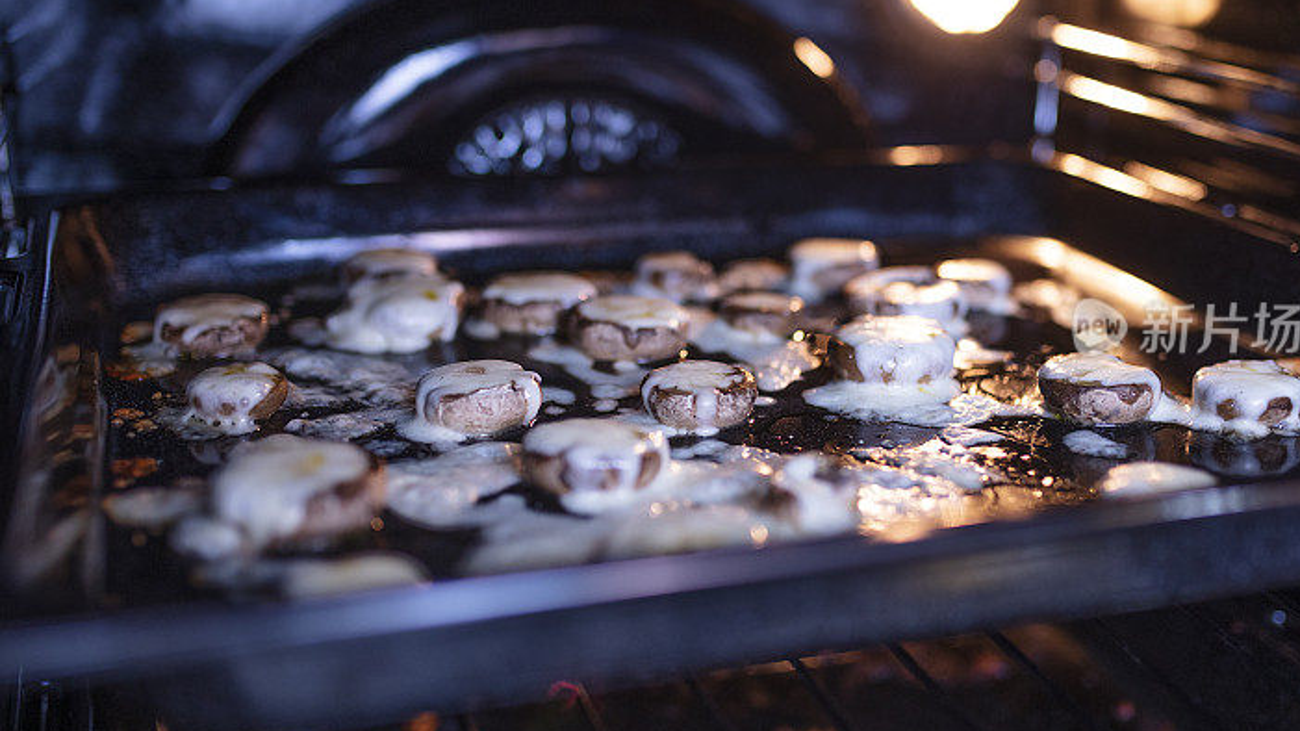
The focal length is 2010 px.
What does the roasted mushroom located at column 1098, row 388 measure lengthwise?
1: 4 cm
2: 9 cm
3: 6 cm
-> 1
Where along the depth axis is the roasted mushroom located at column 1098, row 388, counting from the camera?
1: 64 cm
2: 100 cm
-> 1
